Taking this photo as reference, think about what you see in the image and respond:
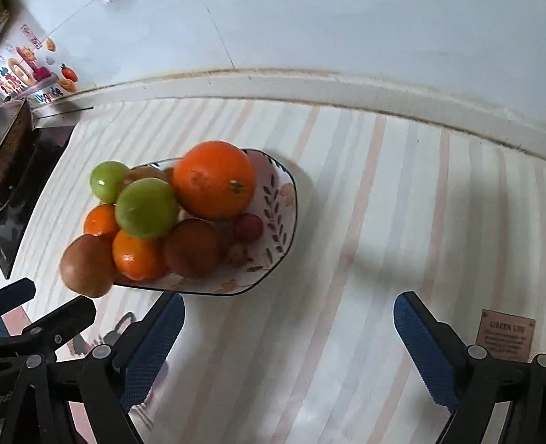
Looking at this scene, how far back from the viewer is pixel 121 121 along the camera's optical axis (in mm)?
444

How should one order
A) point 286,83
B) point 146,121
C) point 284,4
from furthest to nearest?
point 146,121 > point 286,83 > point 284,4

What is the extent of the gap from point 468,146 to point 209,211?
297mm

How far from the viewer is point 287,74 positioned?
30.9 cm

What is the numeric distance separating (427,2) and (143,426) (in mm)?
520

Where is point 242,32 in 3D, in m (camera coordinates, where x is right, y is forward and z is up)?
(-0.040, 0.271, 0.226)

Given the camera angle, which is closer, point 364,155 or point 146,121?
point 364,155

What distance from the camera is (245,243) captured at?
10.16 inches

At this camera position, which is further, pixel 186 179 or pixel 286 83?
pixel 286 83

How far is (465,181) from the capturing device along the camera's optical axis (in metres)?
0.242

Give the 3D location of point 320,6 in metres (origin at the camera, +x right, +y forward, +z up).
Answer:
(0.044, 0.209, 0.215)

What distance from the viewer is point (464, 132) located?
26.5 centimetres

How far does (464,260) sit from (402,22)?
0.785ft

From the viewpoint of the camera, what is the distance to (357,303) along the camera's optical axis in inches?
9.01

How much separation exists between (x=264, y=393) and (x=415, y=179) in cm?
26.0

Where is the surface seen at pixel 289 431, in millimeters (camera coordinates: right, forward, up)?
(12, 195, -190)

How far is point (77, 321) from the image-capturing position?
118mm

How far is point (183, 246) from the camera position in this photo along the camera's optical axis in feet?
0.761

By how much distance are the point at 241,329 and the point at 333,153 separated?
209mm

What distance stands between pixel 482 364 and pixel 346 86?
31.1 centimetres

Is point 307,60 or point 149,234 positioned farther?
point 307,60

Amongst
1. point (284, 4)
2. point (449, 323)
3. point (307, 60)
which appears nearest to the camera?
point (449, 323)

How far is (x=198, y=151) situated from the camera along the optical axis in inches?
9.40
